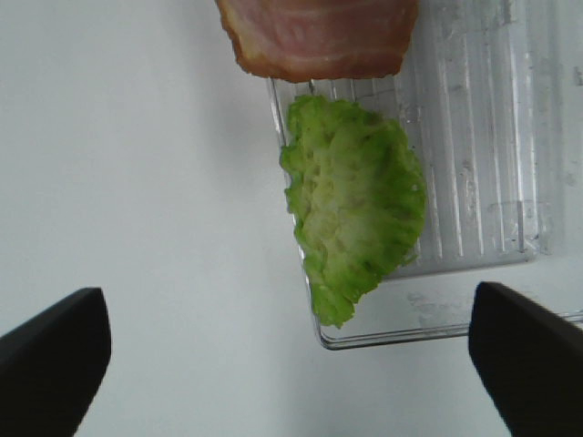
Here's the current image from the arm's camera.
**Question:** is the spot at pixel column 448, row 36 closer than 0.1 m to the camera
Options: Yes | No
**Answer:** No

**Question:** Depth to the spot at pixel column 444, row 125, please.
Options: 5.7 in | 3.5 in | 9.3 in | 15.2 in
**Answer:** 9.3 in

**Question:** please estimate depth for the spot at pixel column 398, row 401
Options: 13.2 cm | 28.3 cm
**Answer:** 28.3 cm

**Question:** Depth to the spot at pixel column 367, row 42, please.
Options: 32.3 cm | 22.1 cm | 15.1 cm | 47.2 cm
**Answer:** 22.1 cm

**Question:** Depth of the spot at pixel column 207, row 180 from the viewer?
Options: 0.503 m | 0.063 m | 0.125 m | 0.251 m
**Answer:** 0.251 m

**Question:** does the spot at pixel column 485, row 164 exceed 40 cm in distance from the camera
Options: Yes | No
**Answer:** No

